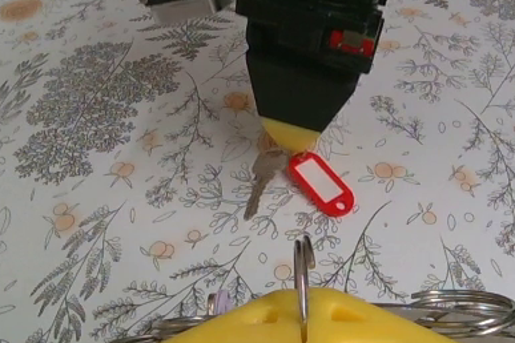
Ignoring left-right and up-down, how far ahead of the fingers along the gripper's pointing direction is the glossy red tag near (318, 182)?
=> 19.5 centimeters
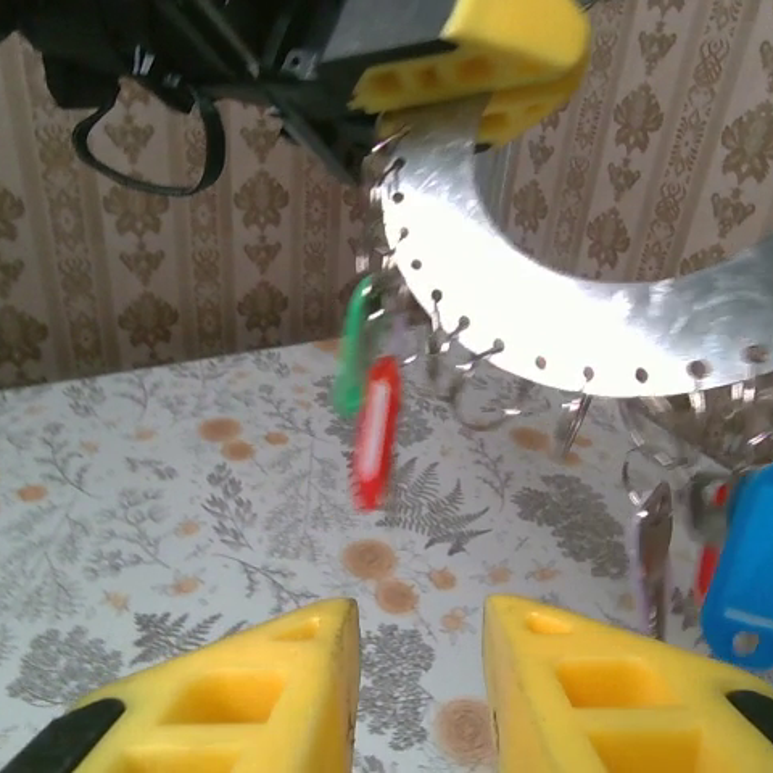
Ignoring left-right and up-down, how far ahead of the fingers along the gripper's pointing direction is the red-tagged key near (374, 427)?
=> 8.7 centimeters
